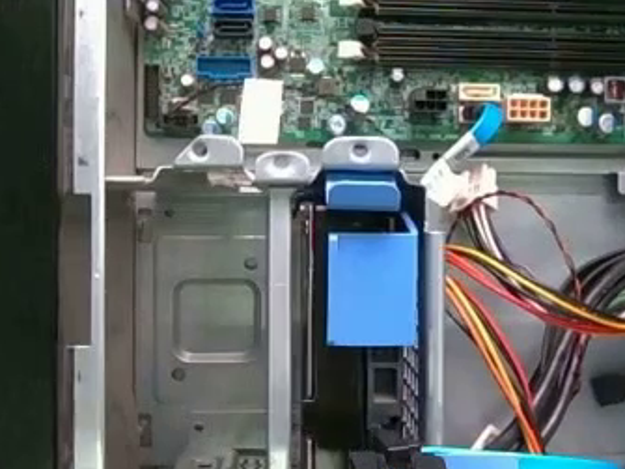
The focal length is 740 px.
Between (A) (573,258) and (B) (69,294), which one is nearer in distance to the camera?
(B) (69,294)

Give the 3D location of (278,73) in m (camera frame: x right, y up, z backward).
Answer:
(-0.014, 0.068, -0.313)

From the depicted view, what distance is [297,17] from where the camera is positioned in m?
0.312

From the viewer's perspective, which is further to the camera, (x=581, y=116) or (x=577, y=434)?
(x=577, y=434)

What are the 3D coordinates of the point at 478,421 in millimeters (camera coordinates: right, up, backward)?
(76, -85, -335)

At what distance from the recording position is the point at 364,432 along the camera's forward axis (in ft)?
0.592

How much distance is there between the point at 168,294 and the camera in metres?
0.330

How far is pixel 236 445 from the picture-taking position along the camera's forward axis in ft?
1.088

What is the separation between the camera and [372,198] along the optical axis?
169 mm

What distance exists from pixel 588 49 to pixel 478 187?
0.077 metres

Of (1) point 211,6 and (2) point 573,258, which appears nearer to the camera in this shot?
(1) point 211,6

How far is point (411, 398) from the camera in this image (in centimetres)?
18.2

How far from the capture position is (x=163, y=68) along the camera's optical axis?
12.25 inches

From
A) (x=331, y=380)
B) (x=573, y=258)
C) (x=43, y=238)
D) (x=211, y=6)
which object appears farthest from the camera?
(x=573, y=258)

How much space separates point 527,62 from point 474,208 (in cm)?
6.7

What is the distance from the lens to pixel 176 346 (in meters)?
0.331

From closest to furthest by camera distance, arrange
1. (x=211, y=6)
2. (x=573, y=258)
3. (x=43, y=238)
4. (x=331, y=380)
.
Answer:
(x=43, y=238), (x=331, y=380), (x=211, y=6), (x=573, y=258)

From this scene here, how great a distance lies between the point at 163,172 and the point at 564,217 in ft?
0.709

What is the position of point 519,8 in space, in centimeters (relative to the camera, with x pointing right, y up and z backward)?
(8.9, 9.7, -31.0)

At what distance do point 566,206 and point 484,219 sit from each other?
49mm

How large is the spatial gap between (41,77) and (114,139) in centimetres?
13.1

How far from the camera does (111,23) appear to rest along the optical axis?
275mm

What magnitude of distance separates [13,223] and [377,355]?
0.286 ft
